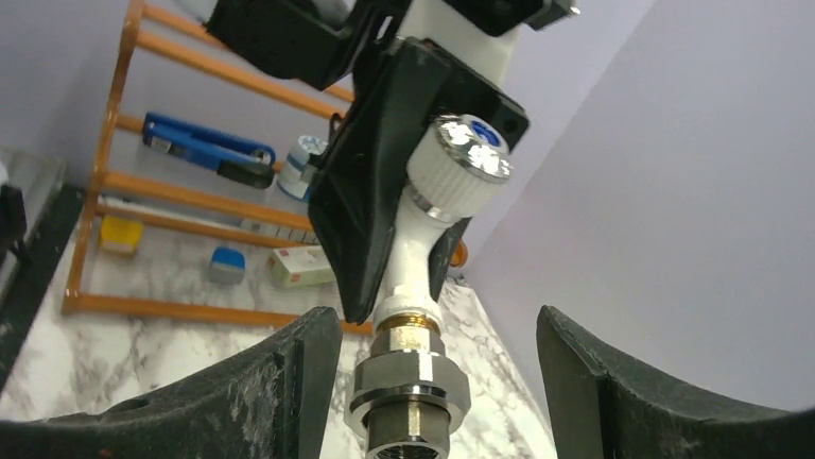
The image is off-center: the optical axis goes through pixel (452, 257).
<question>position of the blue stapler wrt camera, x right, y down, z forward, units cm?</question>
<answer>-26.7, -12.5, 56.4</answer>
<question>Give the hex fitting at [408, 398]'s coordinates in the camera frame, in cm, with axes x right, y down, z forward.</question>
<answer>-1.4, 4.3, 13.9</answer>
